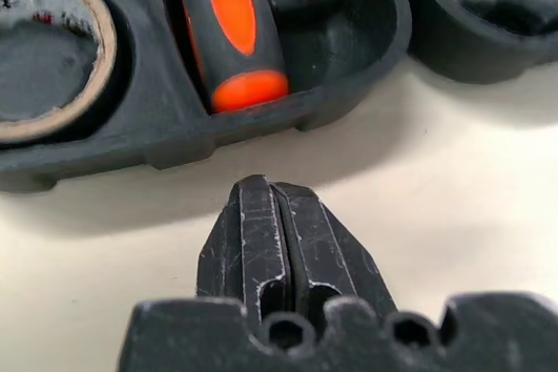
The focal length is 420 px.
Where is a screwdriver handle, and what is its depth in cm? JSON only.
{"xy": [223, 18], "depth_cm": 11.4}
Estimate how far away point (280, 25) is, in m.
0.14
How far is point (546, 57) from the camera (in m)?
0.13
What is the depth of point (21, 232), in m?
0.12
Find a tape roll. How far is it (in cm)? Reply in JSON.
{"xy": [15, 55], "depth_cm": 11.6}
